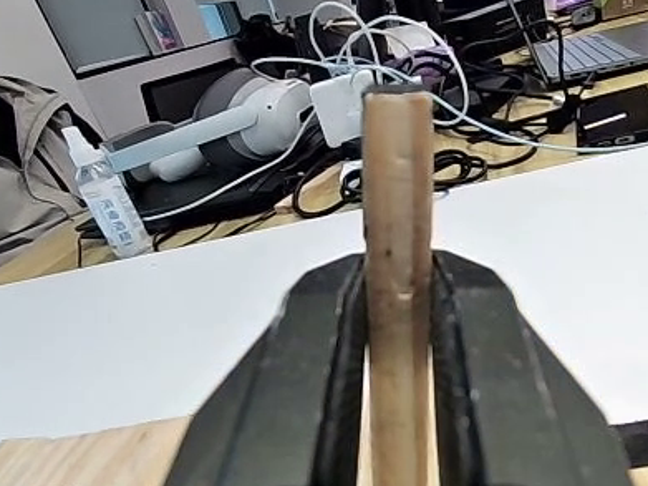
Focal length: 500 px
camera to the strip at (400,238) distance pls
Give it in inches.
3.4 inches
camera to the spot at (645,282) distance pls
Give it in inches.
9.5 inches
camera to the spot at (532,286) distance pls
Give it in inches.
10.8 inches
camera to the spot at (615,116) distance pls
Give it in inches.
18.1 inches
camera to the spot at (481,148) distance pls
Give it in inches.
20.9 inches
